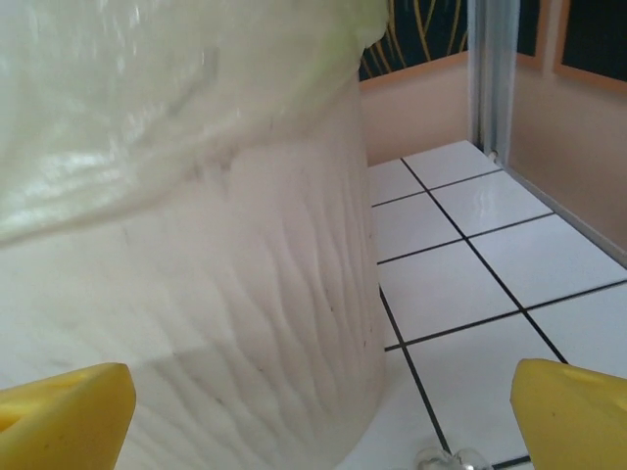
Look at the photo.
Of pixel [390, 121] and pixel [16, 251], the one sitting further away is pixel [390, 121].
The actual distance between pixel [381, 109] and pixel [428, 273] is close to 26 cm.
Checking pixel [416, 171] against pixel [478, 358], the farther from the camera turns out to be pixel [416, 171].
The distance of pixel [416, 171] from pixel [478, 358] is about 28 cm.
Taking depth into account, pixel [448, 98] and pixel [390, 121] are 8 cm apart.
